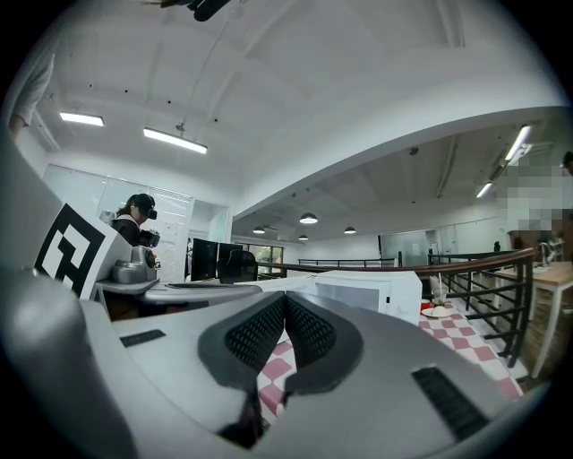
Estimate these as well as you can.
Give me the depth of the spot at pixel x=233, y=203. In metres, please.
3.63 m
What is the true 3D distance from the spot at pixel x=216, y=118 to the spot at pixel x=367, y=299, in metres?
3.67 m
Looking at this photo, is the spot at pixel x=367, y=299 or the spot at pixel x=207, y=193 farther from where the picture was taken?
the spot at pixel x=207, y=193
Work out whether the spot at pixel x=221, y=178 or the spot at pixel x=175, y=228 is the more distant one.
the spot at pixel x=221, y=178
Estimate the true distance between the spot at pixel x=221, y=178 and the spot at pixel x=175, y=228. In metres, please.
1.78 m
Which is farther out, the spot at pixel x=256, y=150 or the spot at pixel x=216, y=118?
the spot at pixel x=256, y=150
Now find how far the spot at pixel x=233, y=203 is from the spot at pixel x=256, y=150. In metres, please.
1.56 m
